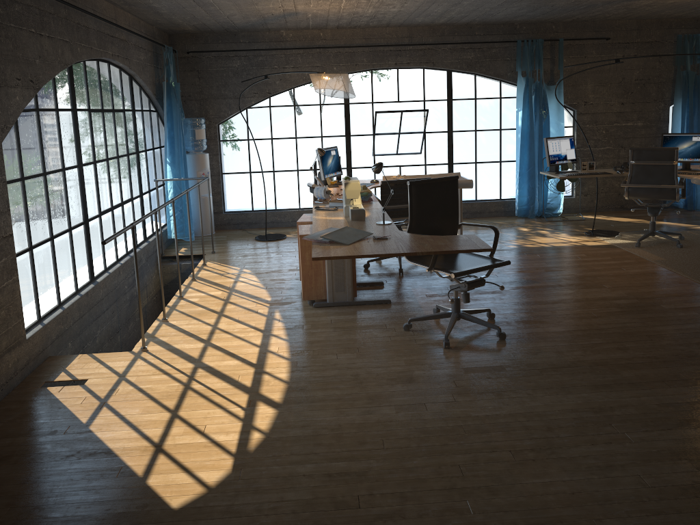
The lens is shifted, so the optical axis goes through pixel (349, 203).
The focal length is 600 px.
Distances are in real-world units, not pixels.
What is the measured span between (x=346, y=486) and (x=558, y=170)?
5.00 meters

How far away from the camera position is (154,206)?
21460mm

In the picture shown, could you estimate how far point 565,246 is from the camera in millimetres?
6309

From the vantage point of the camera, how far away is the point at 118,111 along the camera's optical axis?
5.65m

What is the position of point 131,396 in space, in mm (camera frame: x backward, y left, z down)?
(-3278, 1186, 1044)

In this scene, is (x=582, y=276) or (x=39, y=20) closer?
(x=39, y=20)

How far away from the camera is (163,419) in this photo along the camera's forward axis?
9.88 ft

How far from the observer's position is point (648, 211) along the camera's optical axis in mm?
6341

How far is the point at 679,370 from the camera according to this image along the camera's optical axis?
3.34 metres

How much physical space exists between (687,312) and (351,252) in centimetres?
262

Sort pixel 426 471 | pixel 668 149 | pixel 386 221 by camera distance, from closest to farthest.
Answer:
pixel 426 471 < pixel 386 221 < pixel 668 149

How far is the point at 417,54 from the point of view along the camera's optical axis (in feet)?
25.4

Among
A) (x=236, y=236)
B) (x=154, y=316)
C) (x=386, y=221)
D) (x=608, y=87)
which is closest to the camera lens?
(x=386, y=221)

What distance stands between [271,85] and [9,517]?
19.8 ft

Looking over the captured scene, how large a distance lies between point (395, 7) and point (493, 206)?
3166mm

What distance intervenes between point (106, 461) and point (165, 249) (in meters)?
4.41

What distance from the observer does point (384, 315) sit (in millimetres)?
4406

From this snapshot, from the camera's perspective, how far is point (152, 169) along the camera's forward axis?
22.0m

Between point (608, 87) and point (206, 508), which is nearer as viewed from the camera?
point (206, 508)

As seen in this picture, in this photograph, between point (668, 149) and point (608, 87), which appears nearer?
point (668, 149)

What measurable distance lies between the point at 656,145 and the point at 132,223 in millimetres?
7053

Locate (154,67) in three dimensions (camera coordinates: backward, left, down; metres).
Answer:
(-6.81, 2.20, -1.54)

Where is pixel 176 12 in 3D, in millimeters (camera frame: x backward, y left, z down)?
(-6005, 1725, -1903)
